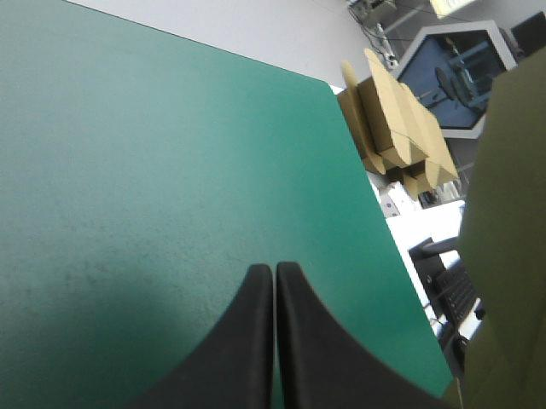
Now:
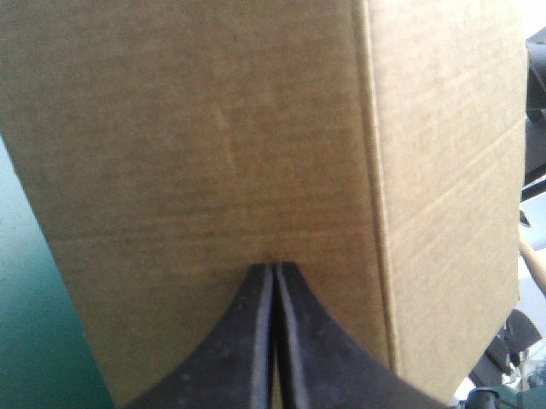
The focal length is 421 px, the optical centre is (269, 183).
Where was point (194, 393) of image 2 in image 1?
on the gripper
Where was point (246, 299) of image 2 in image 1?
on the gripper
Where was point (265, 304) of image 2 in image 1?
on the gripper
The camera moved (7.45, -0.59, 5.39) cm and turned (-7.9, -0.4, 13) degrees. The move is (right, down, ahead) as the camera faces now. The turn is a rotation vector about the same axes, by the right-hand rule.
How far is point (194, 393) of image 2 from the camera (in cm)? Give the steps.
Same point in image 1: it moves with the camera, so can't triangulate
Depth by eye ≈ 6.2 cm
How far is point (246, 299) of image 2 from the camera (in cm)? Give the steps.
Same point in image 1: it moves with the camera, so can't triangulate
Depth by eye ≈ 9.4 cm
